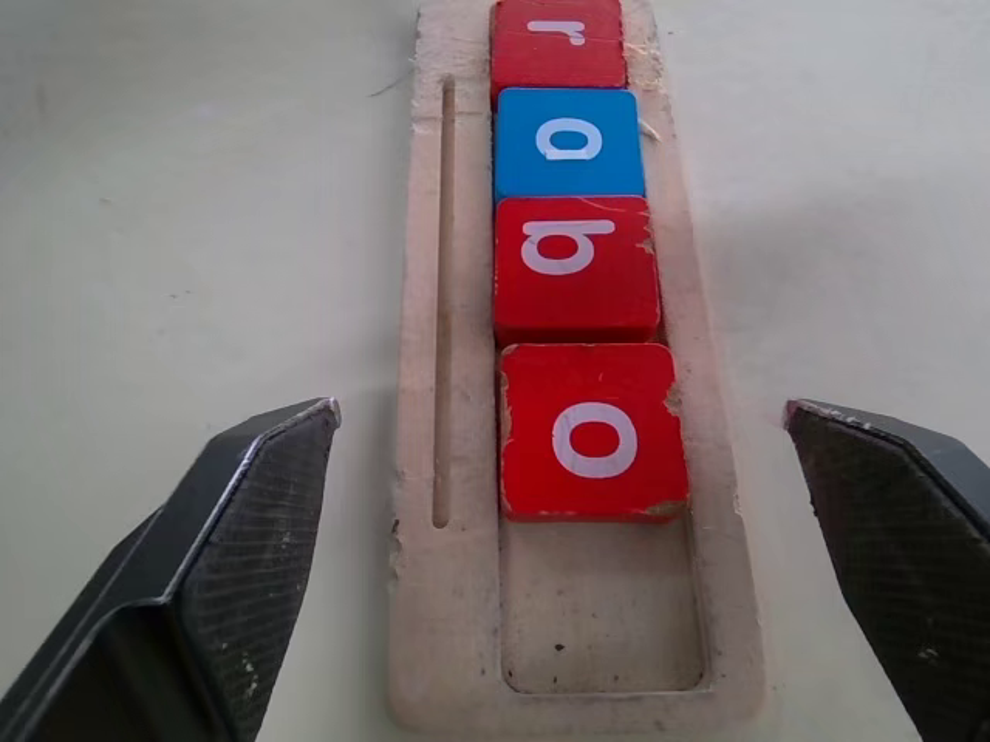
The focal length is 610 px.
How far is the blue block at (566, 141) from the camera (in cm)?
12.9
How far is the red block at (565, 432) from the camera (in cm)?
10.3
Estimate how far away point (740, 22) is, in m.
0.16
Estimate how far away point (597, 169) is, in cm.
12.6
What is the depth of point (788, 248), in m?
0.13
